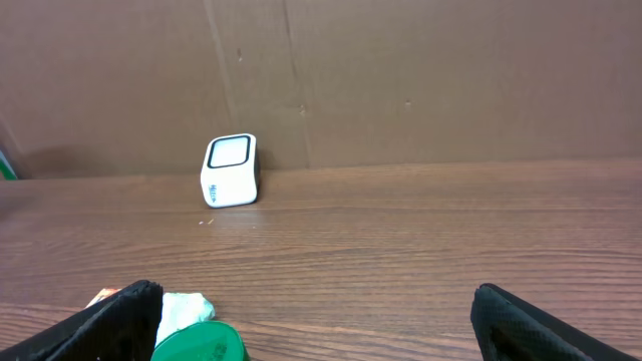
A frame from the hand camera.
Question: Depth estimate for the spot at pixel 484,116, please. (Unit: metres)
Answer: Approximately 0.546 metres

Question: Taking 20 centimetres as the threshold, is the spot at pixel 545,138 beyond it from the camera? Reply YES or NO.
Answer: YES

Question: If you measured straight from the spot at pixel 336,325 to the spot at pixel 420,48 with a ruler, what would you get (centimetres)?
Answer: Approximately 43.4 centimetres

